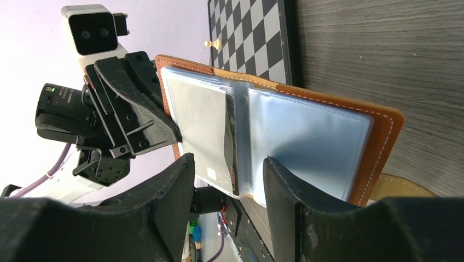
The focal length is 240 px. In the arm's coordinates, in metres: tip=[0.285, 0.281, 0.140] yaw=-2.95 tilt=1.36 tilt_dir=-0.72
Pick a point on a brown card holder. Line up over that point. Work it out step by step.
Brown card holder: at (387, 117)
Going straight down, the gripper lands at: (240, 158)
Offset right in the image: about 0.075 m
Offset up in the image: about 0.022 m
Image right, in the arm's axes = (cos(yaw), sin(yaw)) = (cos(-2.95), sin(-2.95)) = (-0.982, -0.190)
Image up, in the arm's axes = (-sin(yaw), cos(yaw)) = (0.190, -0.982)
Move = offset right * image right + offset up * image up = 0.075 * (-0.982, -0.190) + 0.022 * (0.190, -0.982) = (-0.069, -0.036) m
Target = tip + move = (0.285, 0.281) + (-0.069, -0.036) = (0.216, 0.245) m
Distance to move = sqrt((-0.069)^2 + (-0.036)^2) = 0.078 m
Lined up before the move (within 0.02 m)? 0.078 >= 0.02, so no
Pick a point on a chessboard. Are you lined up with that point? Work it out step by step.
Chessboard: at (250, 23)
Going straight down, the gripper lands at: (240, 158)
Offset right in the image: about -0.181 m (as if seen from straight overhead; perspective puts the point's pixel right of the landing spot)
Offset up in the image: about 0.180 m
Image right, in the arm's axes = (cos(yaw), sin(yaw)) = (cos(-2.95), sin(-2.95)) = (-0.982, -0.190)
Image up, in the arm's axes = (-sin(yaw), cos(yaw)) = (0.190, -0.982)
Move = offset right * image right + offset up * image up = -0.181 * (-0.982, -0.190) + 0.180 * (0.190, -0.982) = (0.212, -0.142) m
Target = tip + move = (0.285, 0.281) + (0.212, -0.142) = (0.497, 0.139) m
Distance to move = sqrt(0.212^2 + (-0.142)^2) = 0.255 m
Lined up (within 0.02 m)? 0.255 >= 0.02, so no
